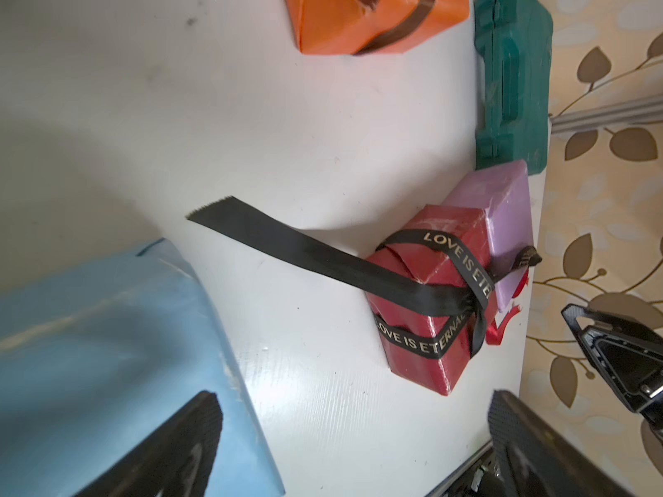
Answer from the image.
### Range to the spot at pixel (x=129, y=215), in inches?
6.5 inches

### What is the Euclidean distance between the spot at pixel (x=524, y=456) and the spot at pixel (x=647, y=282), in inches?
31.8 inches

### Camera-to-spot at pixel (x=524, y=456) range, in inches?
2.8 inches

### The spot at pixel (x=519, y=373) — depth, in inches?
25.3 inches

